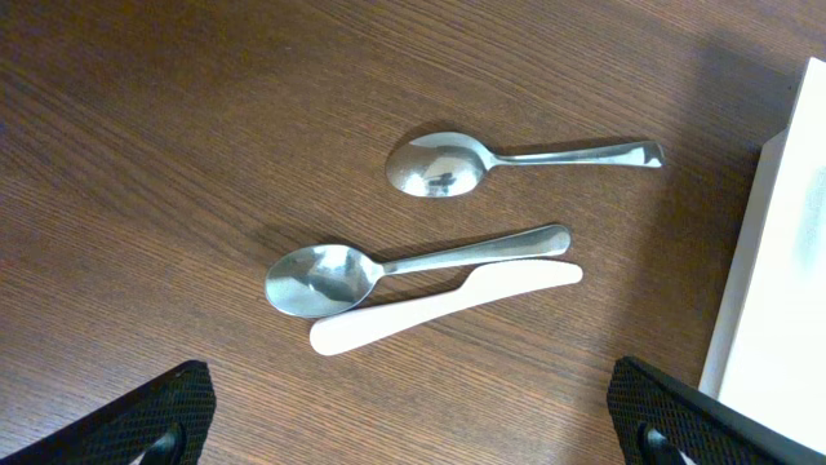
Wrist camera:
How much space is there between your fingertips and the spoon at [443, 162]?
19 centimeters

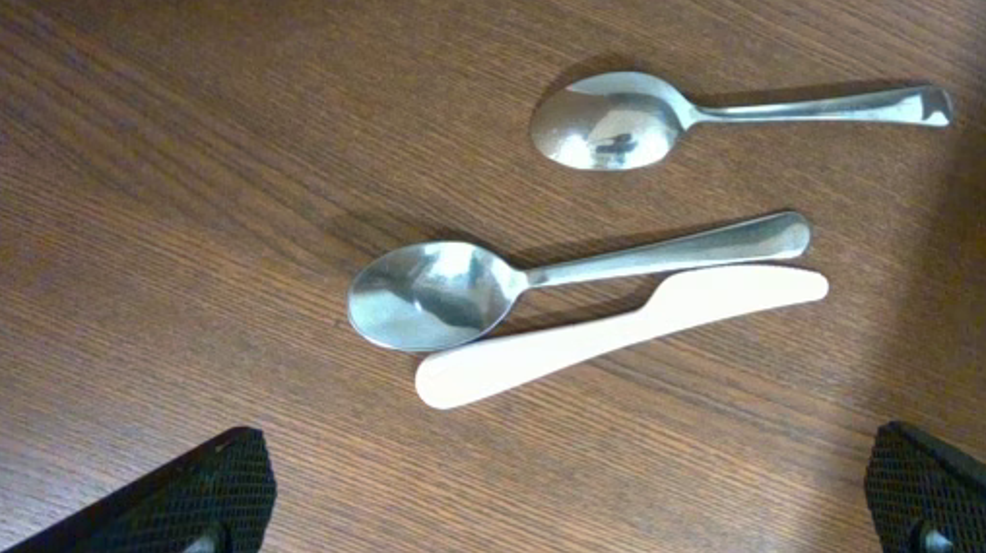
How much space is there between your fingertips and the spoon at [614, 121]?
19 centimeters

